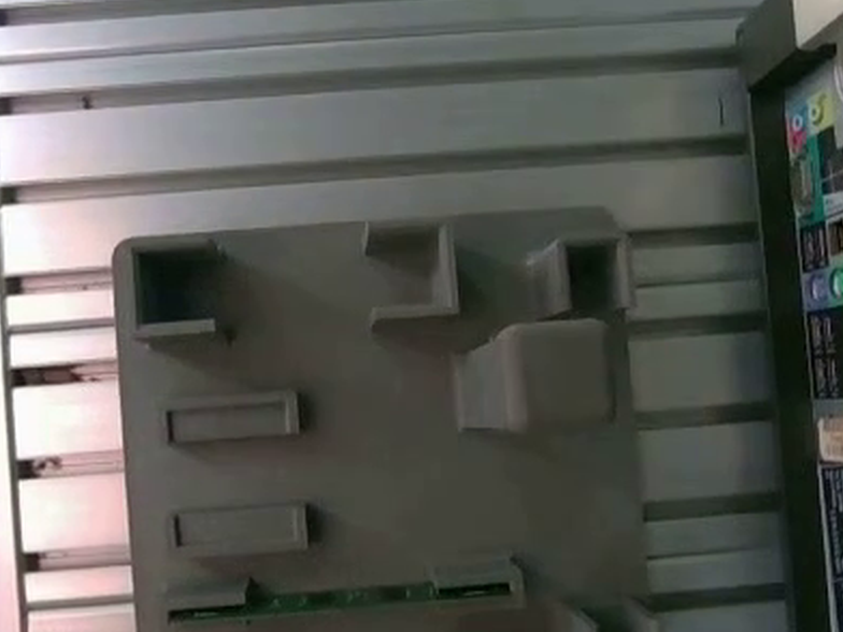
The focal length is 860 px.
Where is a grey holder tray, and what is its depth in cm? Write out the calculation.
Position in the image: (377, 413)
Edges: (128, 485), (634, 452)
Size in the image = √((634 − 128)² + (485 − 452)²) = 507 px
Actual size ≈ 21.5 cm
Depth = focal length × actual size ÷ size in the image = 860 × 21.5 ÷ 507 = 36.5 cm
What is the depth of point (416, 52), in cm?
37.3
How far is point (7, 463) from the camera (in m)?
0.36
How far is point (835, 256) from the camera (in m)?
0.33
